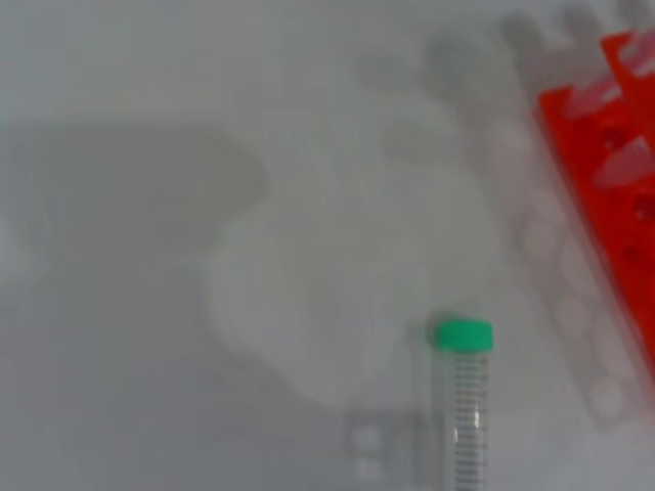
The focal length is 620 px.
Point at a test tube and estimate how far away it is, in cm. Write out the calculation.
Pixel: (463, 342)
Edge pixels: (436, 404), (486, 404)
Span in pixels = 486 - 436 = 50 px
Physical span ≈ 2.1 cm
Distance = focal length × physical span / span in pixels = 620 × 2.1 / 50 = 26.0 cm
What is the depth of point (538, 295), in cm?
27.4
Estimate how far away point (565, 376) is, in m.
0.27
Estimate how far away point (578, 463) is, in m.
0.26
